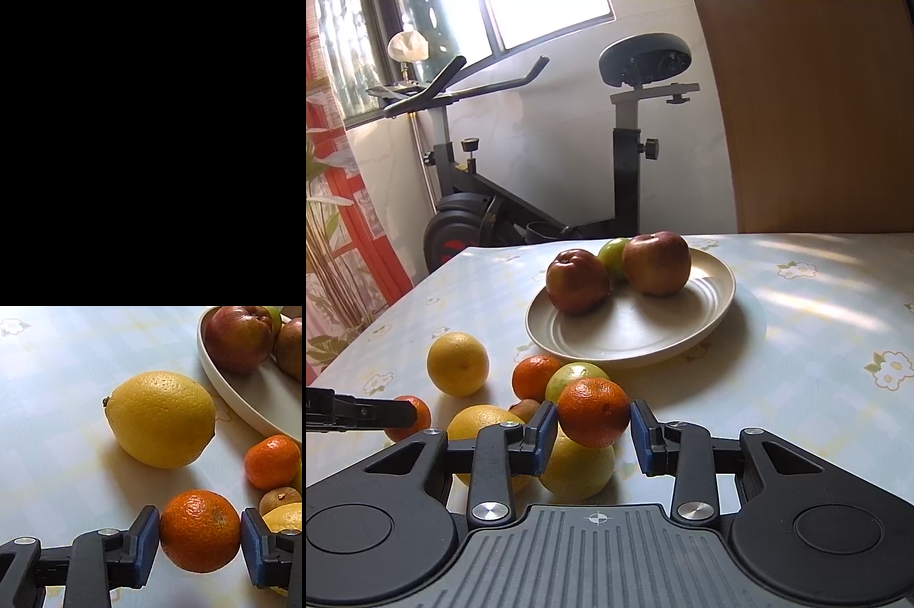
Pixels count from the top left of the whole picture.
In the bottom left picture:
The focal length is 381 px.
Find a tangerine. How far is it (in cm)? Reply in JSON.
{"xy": [200, 531], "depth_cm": 13.7}
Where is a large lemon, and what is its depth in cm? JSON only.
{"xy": [162, 419], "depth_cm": 19.9}
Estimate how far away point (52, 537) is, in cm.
17.4
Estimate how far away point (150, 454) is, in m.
0.21
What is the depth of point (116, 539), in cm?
10.5
